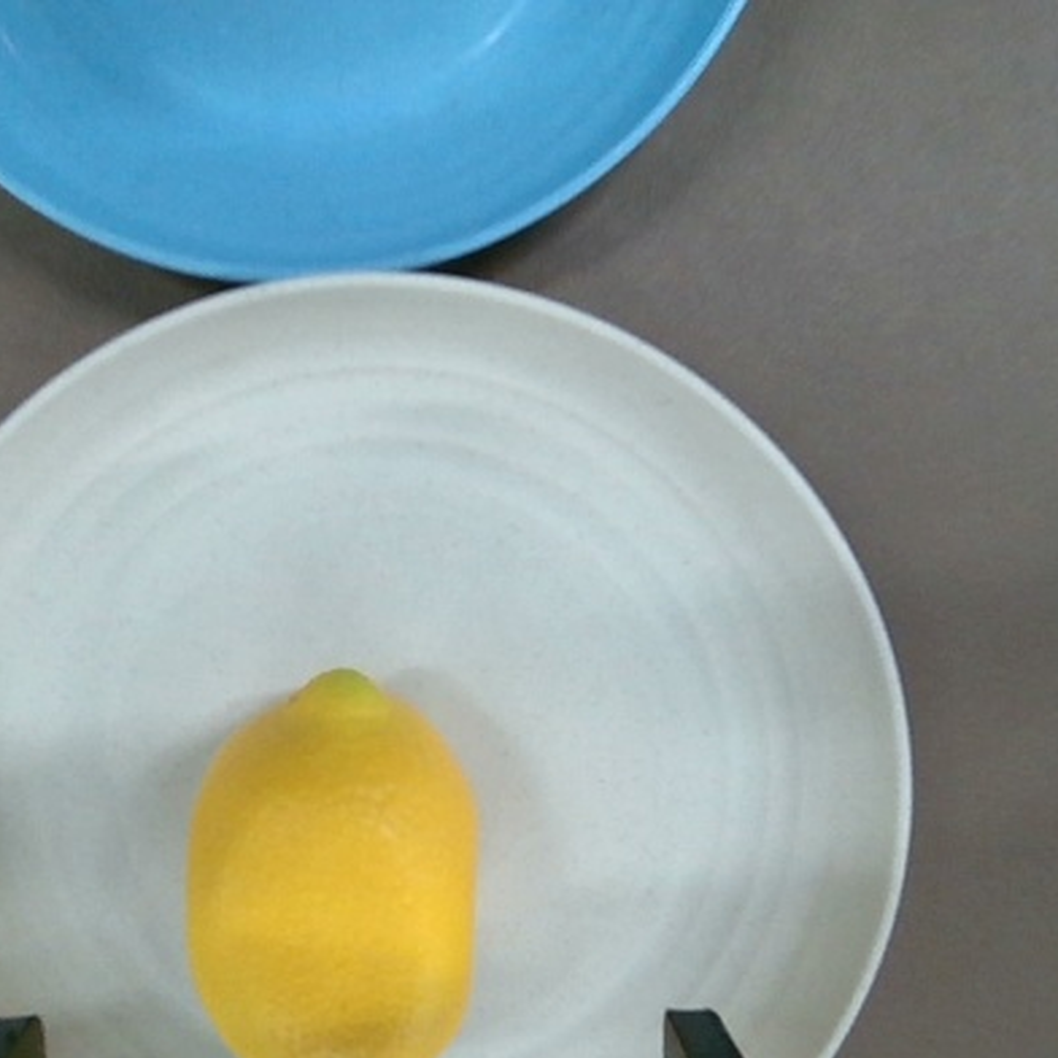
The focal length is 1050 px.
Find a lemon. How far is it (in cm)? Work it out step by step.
Position in the image: (330, 883)
Opposite edges: (187, 884), (473, 895)
Apparent size = sqrt((473 - 187)^2 + (895 - 884)^2) = 286 px
Real size ≈ 5.4 cm
Distance = focal length * real size / apparent size = 1050 * 5.4 / 286 = 19.8 cm
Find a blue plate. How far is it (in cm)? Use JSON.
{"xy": [206, 136], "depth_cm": 22.1}
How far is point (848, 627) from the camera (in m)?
0.217
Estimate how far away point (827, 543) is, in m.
0.214
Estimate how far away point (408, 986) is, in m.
0.190
